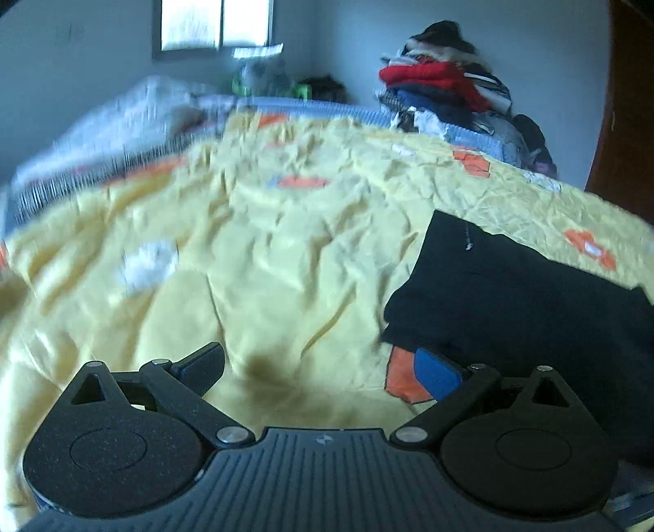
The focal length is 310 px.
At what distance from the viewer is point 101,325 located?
174mm

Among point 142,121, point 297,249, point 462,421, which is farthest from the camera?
point 142,121

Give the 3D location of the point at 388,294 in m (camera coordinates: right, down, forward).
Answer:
(0.048, 0.014, 0.225)

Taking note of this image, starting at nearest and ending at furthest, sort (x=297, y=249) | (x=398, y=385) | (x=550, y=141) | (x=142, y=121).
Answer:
(x=398, y=385) → (x=297, y=249) → (x=142, y=121) → (x=550, y=141)

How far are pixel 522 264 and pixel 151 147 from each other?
0.794m

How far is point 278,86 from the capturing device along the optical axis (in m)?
1.889

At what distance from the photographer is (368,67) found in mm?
2210

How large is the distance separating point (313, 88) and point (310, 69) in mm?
354

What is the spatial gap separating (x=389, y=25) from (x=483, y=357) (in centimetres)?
279.9

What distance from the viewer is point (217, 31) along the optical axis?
1.583 meters

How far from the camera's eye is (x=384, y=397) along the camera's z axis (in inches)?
6.21

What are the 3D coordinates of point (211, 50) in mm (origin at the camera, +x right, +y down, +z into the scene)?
(-801, -1611, 1628)

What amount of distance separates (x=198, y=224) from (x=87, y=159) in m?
0.610

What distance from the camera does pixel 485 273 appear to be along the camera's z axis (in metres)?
0.215

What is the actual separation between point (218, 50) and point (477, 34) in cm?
197.3

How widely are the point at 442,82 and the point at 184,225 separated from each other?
5.755 feet

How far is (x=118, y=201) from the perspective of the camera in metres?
0.312

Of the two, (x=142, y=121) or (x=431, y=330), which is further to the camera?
(x=142, y=121)

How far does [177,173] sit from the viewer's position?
0.391 meters

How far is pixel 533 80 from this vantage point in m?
1.535

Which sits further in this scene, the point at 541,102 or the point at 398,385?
the point at 541,102

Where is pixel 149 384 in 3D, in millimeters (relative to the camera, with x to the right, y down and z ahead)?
(-53, 33, 78)

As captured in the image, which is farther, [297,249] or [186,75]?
[186,75]
